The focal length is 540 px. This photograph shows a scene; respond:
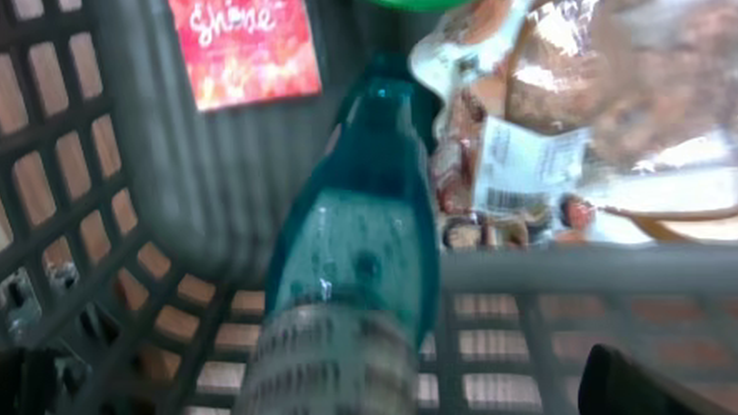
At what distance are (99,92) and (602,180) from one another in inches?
8.09

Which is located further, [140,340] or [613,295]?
[613,295]

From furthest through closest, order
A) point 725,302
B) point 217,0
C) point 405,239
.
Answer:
1. point 725,302
2. point 217,0
3. point 405,239

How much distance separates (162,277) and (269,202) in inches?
2.40

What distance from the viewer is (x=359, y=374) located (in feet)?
0.296

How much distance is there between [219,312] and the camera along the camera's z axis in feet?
0.806

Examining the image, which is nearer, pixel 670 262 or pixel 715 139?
pixel 715 139

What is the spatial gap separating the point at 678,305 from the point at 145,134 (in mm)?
246

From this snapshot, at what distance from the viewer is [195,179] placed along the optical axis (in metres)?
0.252

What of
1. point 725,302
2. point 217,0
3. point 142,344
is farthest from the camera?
point 725,302

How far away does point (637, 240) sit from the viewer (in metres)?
0.243

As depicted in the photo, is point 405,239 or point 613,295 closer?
point 405,239

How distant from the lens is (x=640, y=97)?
196 millimetres

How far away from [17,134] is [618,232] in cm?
23.6

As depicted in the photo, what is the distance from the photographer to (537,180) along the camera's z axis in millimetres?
216

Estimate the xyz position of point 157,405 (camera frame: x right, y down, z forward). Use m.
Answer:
(-0.081, 0.076, 0.202)

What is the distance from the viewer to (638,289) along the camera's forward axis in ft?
0.825

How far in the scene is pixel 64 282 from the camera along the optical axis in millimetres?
196

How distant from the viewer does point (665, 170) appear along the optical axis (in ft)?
0.703

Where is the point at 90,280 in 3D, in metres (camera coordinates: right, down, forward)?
(-0.113, 0.030, 0.210)

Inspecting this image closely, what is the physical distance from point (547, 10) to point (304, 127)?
108 millimetres

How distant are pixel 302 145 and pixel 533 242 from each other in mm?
111

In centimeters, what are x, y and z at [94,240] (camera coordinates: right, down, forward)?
(-11.4, 1.4, 21.4)
